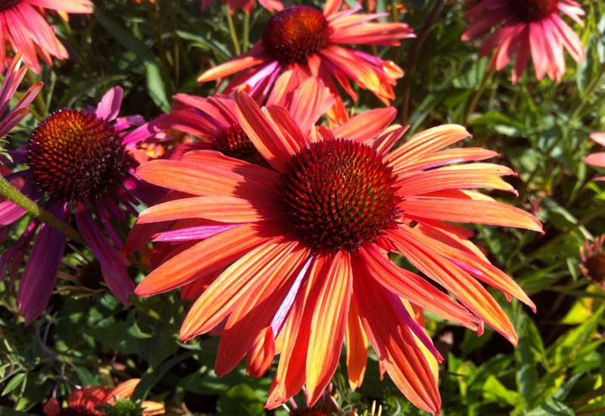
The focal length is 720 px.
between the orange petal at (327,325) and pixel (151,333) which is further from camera pixel (151,333)
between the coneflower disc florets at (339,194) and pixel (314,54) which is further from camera pixel (314,54)
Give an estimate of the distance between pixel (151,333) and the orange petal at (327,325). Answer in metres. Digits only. 0.079
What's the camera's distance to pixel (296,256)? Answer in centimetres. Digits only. 18.9
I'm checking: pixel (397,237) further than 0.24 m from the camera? No
